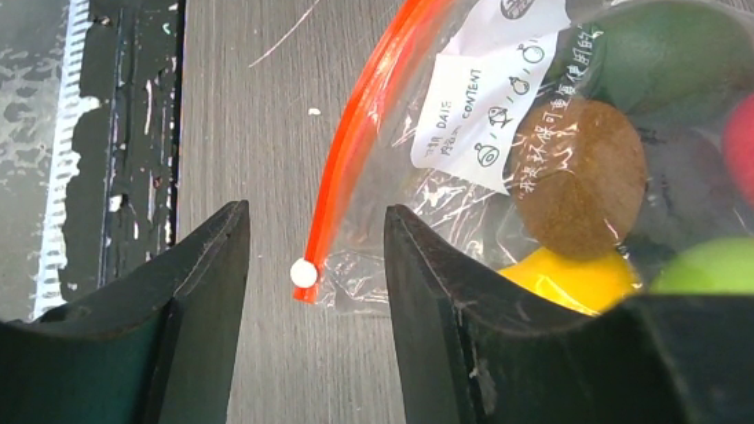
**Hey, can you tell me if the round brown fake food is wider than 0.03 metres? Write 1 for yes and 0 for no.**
1

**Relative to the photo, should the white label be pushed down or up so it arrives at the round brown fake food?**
down

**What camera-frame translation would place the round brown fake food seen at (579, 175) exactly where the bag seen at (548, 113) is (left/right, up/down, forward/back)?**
left: 0.009 metres, up: 0.026 metres, forward: 0.011 metres

